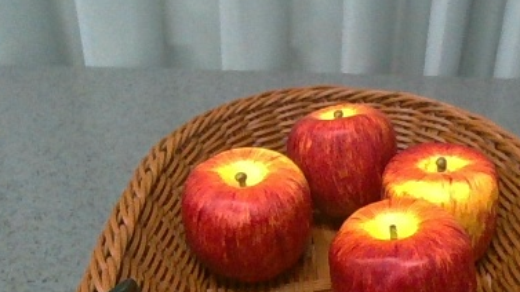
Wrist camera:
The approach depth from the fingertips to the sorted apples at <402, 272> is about 0.108 m.
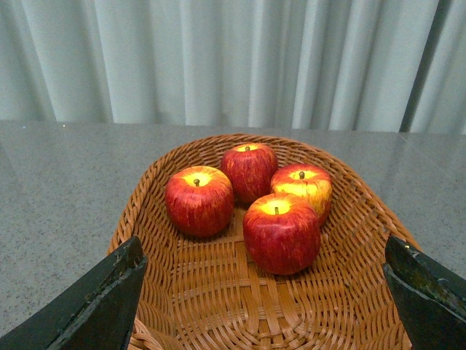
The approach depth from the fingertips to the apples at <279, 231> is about 0.110 m.
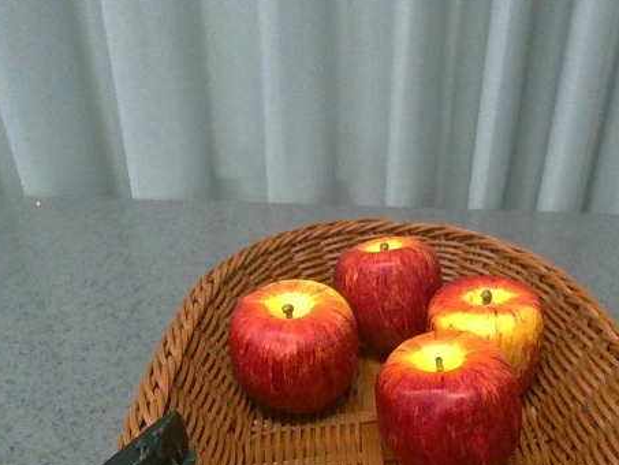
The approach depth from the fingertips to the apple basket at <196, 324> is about 0.174 m.
